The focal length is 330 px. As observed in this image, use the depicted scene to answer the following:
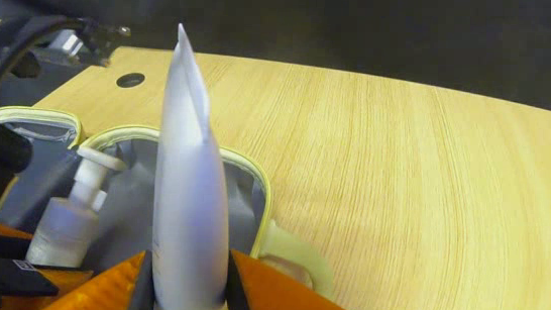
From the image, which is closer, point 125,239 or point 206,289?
point 206,289

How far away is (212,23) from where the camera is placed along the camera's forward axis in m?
0.514

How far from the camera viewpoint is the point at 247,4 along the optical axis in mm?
468

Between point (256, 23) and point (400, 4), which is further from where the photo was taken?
point (256, 23)

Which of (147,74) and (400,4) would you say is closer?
(400,4)

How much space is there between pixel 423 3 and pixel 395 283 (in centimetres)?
40.4

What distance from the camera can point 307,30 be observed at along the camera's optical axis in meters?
0.491

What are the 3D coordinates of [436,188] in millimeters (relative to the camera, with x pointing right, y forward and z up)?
(211, 382, -54)

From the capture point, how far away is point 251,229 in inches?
12.33

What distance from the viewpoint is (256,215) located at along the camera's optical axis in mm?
309

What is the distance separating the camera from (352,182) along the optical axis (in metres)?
0.387

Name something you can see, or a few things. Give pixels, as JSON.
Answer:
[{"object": "white tube", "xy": [189, 216]}]

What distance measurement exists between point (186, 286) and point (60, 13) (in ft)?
2.364

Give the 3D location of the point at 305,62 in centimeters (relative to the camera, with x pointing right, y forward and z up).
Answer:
(5.8, 55.1, 18.1)

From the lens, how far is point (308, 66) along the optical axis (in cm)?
55.8

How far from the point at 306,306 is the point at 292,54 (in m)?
0.505

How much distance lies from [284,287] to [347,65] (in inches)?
19.36

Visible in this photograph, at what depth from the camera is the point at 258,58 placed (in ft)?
1.857
